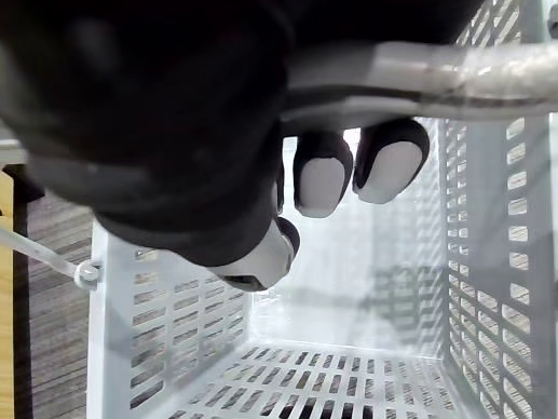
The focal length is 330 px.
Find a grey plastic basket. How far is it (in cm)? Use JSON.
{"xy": [413, 334], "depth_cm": 33.0}
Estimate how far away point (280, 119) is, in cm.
6.6
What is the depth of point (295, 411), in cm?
24.0
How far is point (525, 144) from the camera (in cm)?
15.1
